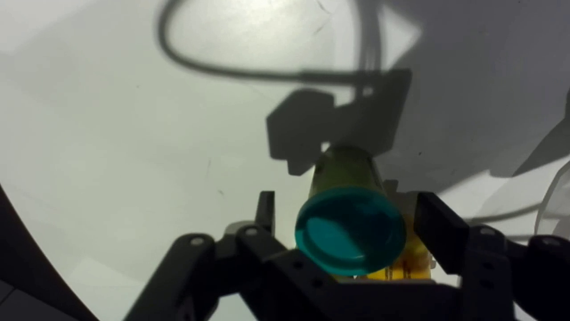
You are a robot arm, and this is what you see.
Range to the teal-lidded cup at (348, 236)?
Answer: ~15.6 centimetres
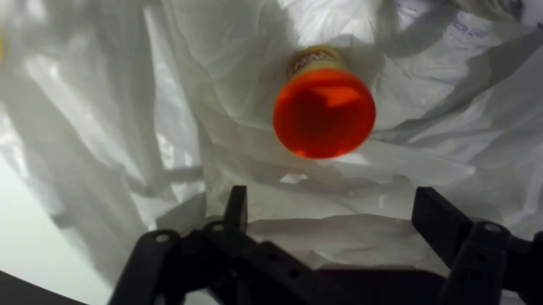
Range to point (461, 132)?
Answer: ~20.4 centimetres
